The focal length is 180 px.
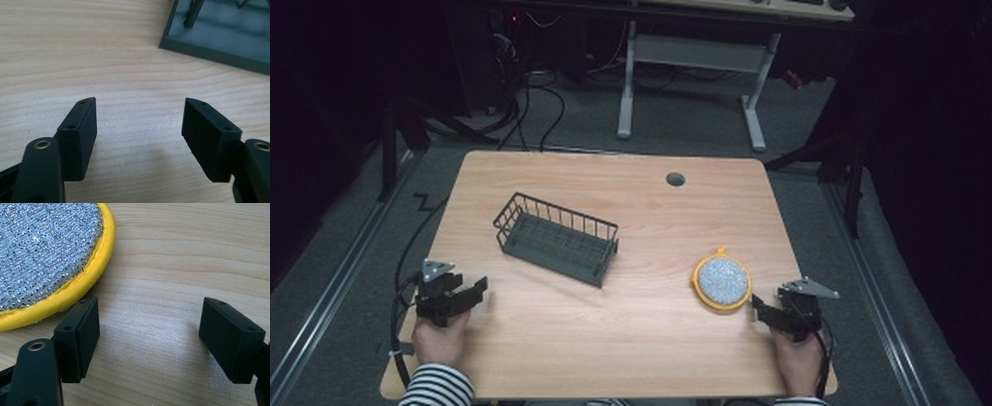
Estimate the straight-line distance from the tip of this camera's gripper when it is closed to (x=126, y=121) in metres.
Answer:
0.018

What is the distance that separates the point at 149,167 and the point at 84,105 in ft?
0.193

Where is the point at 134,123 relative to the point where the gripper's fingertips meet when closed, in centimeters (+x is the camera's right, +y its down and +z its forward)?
(-0.2, 0.8, 1.5)

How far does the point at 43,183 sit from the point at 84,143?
0.029m

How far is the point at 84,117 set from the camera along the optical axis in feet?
0.254

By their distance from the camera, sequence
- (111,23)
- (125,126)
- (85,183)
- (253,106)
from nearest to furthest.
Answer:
(85,183)
(125,126)
(253,106)
(111,23)

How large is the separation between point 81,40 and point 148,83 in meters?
0.072

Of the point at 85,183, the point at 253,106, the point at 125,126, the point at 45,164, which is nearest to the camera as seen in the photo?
the point at 45,164

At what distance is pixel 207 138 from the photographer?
0.262 ft

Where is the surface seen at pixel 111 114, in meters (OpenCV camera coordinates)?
(-0.017, 0.009, 0.129)

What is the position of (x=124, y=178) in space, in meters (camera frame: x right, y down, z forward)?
(-0.007, 0.046, 0.110)

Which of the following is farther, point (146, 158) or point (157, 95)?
point (157, 95)

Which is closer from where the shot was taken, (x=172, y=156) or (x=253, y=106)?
(x=172, y=156)

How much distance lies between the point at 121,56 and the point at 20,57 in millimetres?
82

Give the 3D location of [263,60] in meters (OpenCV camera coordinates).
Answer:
(0.111, -0.035, 0.165)

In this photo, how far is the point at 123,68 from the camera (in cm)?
15.1

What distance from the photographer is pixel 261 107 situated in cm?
15.5

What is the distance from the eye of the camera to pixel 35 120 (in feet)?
0.383

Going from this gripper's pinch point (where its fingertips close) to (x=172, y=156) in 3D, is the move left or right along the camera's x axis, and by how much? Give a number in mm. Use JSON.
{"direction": "right", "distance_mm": 23}

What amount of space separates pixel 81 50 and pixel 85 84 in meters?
0.036

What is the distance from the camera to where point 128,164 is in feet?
0.375

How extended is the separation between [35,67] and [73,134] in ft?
0.317

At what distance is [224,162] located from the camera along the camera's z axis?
75 mm

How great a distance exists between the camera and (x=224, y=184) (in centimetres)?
11.7

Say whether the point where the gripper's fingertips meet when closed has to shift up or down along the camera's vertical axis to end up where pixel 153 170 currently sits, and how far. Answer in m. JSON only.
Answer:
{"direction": "down", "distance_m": 0.035}

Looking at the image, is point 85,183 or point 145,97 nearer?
point 85,183

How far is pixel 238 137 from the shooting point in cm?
7.2
